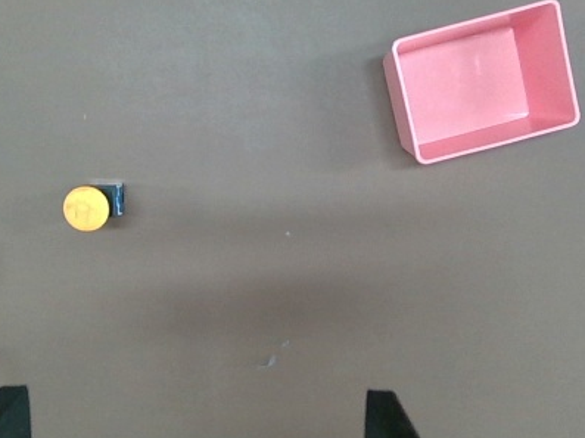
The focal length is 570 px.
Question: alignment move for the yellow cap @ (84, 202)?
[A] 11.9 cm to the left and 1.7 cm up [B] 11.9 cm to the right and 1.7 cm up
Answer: A

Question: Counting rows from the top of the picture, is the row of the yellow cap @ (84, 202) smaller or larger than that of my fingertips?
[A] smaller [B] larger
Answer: A

